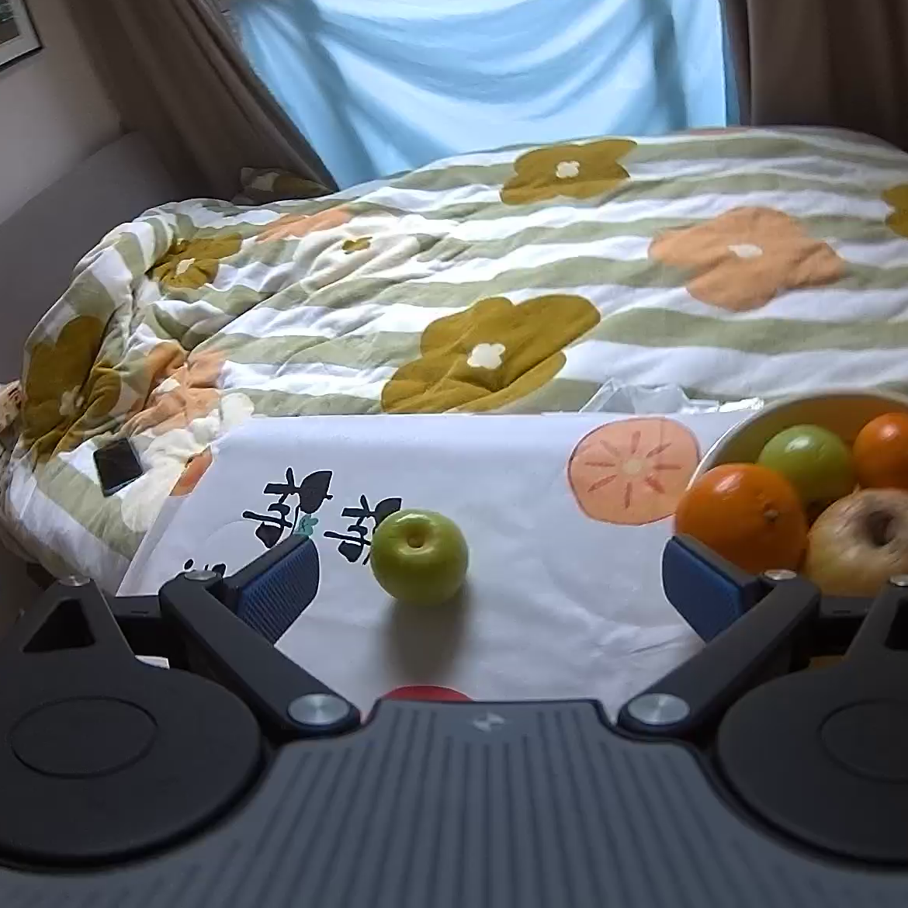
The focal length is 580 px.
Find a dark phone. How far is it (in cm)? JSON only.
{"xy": [119, 465], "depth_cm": 82.1}
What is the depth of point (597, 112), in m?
1.395
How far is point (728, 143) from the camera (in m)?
0.995
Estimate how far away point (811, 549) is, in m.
0.214
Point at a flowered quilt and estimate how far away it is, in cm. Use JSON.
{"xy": [722, 265], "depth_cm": 76.3}
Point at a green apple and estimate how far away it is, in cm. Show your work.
Pixel: (421, 556)
Edge pixels: (371, 552), (467, 561)
Apparent size = √((467 - 371)² + (561 - 552)²) = 96 px
Real size ≈ 5.0 cm
Depth = focal length × real size / apparent size = 580 × 5.0 / 96 = 30.2 cm
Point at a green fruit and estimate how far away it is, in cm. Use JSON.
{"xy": [812, 458], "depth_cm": 24.8}
